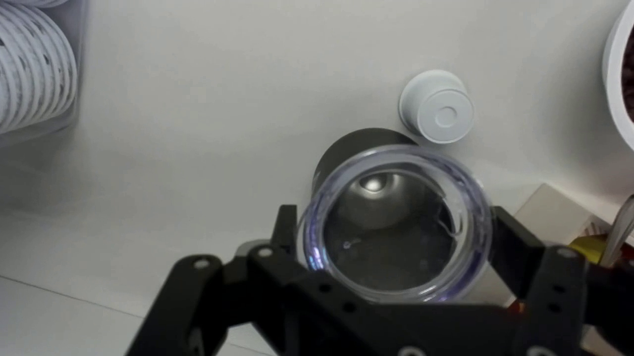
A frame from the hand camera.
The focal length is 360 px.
what is the distance from camera to point (x=263, y=217) minus the distance to point (x=318, y=210)
Tell me briefly.

Looks like 15.9 cm.

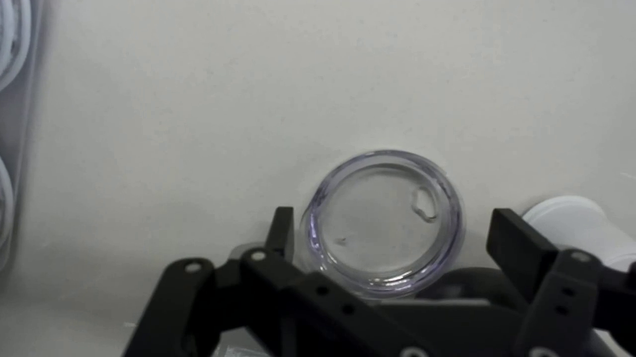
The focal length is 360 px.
what is the distance from camera to point (x=388, y=264) minus the distance to point (x=355, y=338)
Tell me briefly.

Looks like 12.4 cm.

